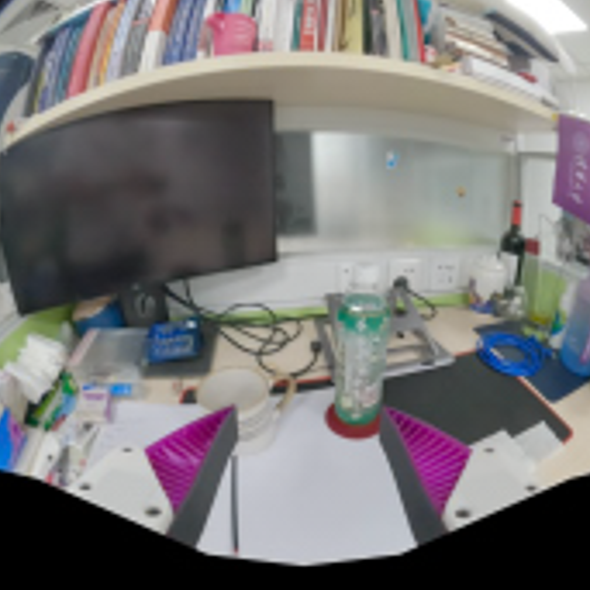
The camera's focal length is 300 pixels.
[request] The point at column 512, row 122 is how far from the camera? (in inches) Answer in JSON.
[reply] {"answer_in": 17.0}
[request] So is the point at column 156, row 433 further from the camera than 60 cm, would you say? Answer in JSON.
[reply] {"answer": false}
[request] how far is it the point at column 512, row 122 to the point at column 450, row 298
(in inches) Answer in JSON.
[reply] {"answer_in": 18.6}
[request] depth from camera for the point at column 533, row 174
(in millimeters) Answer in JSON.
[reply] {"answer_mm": 589}
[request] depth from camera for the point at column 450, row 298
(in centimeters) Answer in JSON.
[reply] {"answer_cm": 70.7}
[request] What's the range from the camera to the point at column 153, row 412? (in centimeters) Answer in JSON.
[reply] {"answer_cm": 40.4}
